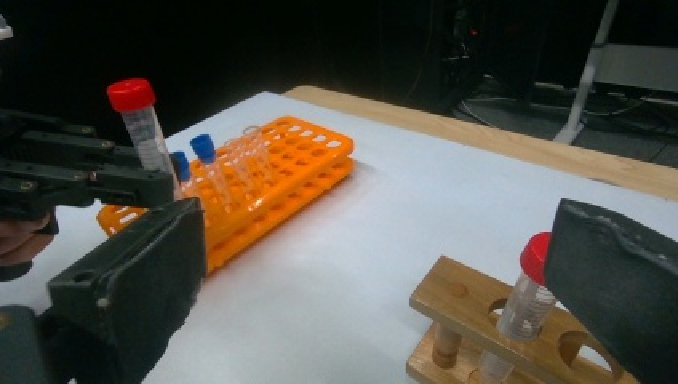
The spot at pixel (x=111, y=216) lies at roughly 31.9 cm from the camera.
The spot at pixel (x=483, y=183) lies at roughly 37.4 cm from the camera.
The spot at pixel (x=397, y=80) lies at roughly 156.9 cm from the camera.
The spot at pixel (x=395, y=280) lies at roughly 28.7 cm from the camera.
